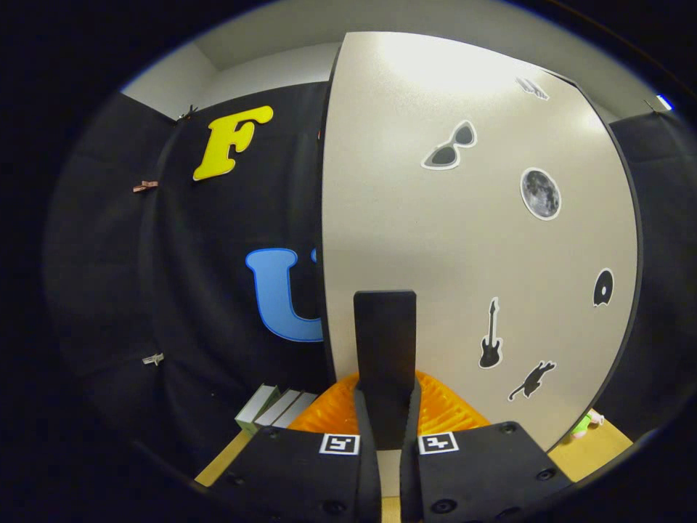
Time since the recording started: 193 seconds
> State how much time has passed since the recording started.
193 seconds
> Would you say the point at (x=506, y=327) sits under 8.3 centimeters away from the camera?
Nope
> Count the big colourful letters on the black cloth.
Two
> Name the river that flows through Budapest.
The Danube
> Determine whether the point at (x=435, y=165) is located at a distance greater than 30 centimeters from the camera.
Nope
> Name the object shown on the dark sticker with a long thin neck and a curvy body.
A guitar
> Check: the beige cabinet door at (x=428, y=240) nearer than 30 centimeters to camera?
Yep
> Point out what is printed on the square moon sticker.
The moon sticker is round, not square, and it shows the moon's grey, mottled surface.
